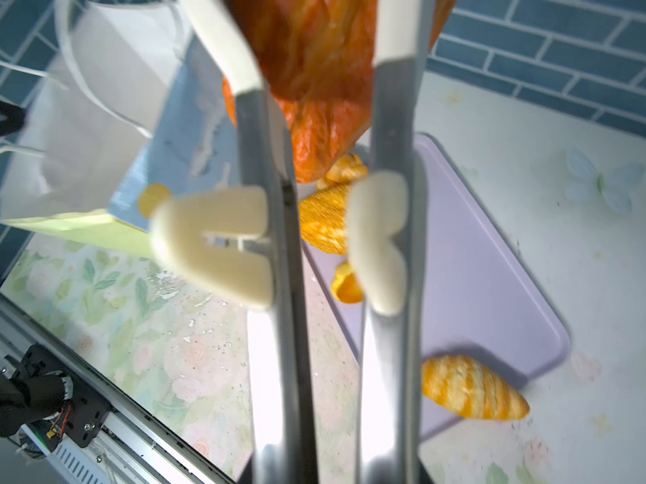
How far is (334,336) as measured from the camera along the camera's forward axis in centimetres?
41.7

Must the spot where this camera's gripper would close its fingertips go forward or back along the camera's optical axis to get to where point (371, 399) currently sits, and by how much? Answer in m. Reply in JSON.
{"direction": "back", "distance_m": 0.038}

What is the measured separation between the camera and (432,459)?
357 millimetres

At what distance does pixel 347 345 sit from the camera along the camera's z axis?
1.350 feet

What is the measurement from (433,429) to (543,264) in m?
0.273

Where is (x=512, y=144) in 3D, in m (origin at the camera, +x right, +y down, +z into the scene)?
(0.308, -0.147, 0.443)

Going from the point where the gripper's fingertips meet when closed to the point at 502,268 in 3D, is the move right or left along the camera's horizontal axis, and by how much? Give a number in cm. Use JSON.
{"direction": "right", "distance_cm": 26.6}

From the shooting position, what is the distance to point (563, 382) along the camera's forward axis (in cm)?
35.3

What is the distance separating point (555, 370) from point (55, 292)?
848mm

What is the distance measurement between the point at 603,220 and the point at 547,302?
0.148 m

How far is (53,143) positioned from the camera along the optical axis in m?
0.272

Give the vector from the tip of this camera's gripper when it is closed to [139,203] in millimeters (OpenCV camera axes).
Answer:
(-148, -83, 131)

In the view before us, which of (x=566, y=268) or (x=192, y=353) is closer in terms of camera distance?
(x=566, y=268)

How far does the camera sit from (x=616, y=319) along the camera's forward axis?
0.360m

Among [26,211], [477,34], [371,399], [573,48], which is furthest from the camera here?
[477,34]

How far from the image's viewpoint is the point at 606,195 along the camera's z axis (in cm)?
40.1

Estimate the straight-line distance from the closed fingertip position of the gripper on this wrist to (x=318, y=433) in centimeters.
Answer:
36.2

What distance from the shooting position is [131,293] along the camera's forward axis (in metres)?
0.500

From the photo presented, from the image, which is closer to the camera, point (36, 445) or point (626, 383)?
point (626, 383)

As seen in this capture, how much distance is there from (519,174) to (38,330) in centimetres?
88.5

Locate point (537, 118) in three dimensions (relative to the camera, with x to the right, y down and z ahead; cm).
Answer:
(35.1, -18.8, 44.6)

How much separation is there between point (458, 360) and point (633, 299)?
0.260 m

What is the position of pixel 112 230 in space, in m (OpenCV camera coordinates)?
(-0.183, -0.009, 0.243)

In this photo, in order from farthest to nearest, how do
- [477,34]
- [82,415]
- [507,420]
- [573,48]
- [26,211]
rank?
[82,415] > [477,34] > [573,48] > [507,420] > [26,211]

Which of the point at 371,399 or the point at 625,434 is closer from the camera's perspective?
the point at 371,399

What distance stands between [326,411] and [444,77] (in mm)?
560

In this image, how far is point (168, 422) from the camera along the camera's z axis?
43.3 cm
